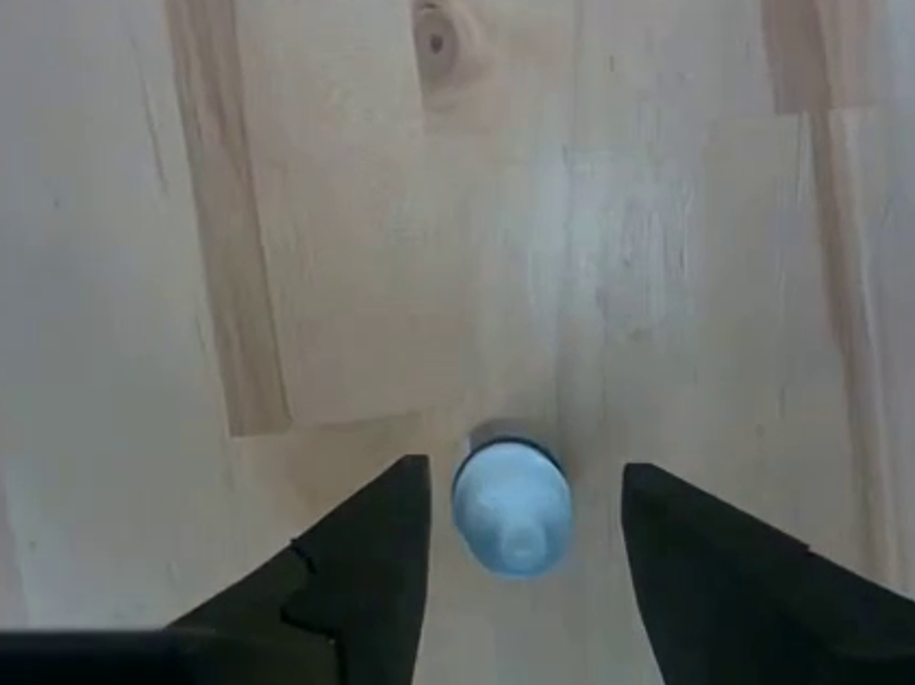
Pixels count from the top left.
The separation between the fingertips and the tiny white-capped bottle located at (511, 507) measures 4 mm.
